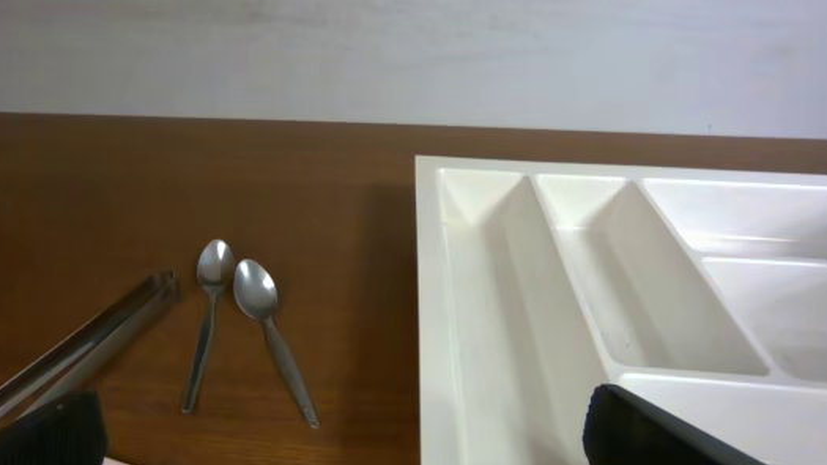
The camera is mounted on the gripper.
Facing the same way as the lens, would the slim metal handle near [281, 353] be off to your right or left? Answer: left
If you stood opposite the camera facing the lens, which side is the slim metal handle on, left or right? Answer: right
